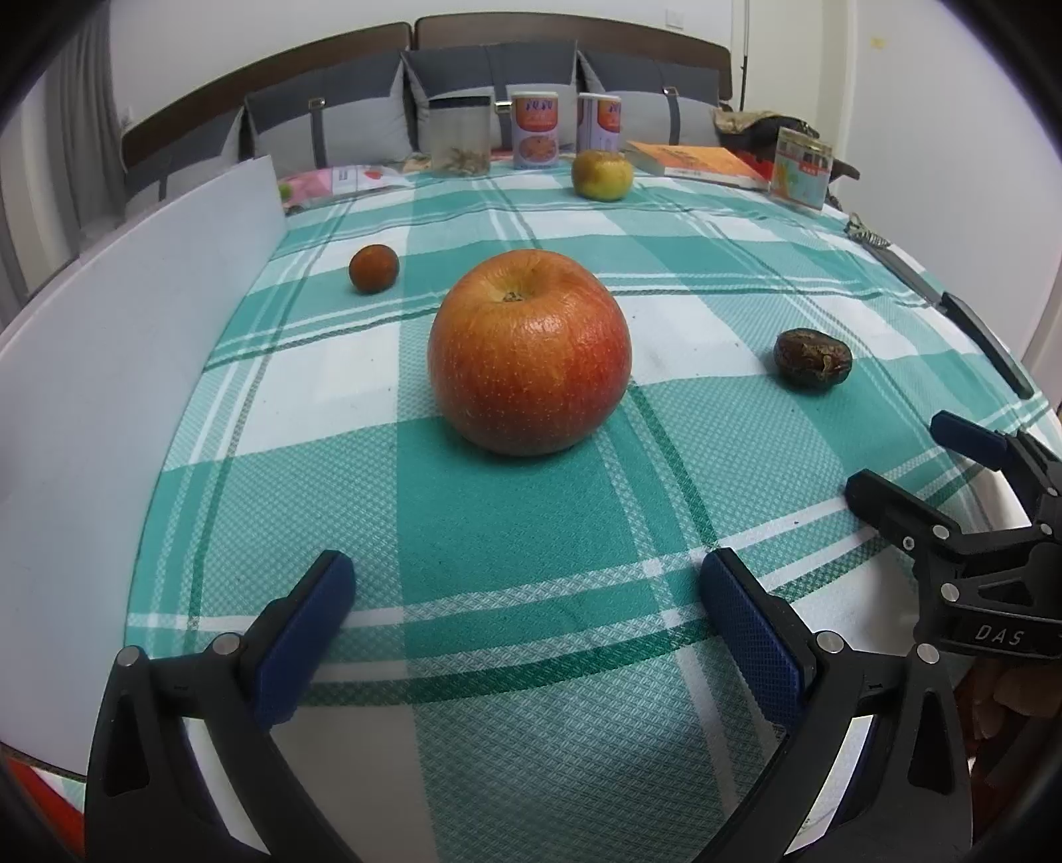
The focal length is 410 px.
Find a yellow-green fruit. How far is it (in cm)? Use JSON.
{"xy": [603, 175], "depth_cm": 33.0}
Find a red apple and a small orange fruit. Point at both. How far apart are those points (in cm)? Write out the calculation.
Red apple: at (529, 342), depth ≈ 10.3 cm
Small orange fruit: at (374, 267), depth ≈ 21.3 cm
Offset in the image plane ≈ 11.7 cm
Depth offset = 21.3 - 10.3 = 11.0 cm
Straight-line distance = √(offset in the image plane² + depth offset²) = √(11.7² + 11.0²) = 16.1 cm
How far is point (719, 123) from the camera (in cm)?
102.3
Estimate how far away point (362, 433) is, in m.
0.146
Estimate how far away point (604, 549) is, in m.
0.113
